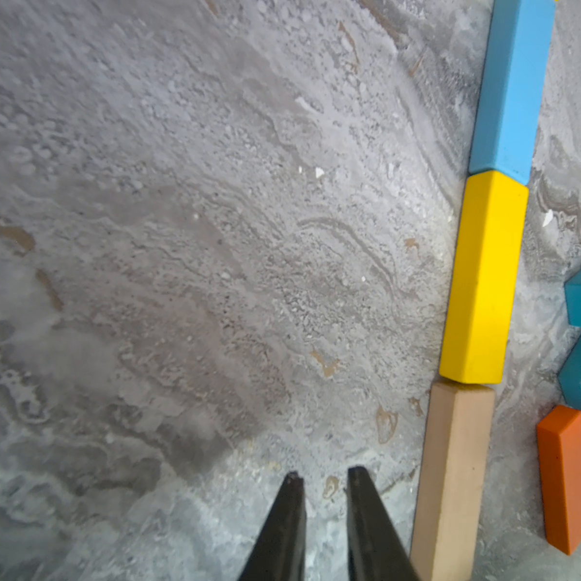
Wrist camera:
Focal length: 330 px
How far forward of the tool tip is the yellow block @ (494, 194), along the tool axis (meters)? Leave out the unit.
Answer:
0.085
Am I supposed to move up or down in my camera frame to point at the yellow block @ (494, 194)?
Answer:
up
Horizontal alignment with the orange block @ (562, 426) requires moving which way, left or right?
Answer:
right
Quick one: lateral offset from the jaws to the yellow block @ (494, 194) (meters)?
Answer:
0.074 to the right
Range to the orange block @ (562, 426) (meters)? Leave out the unit.
Answer:
0.201
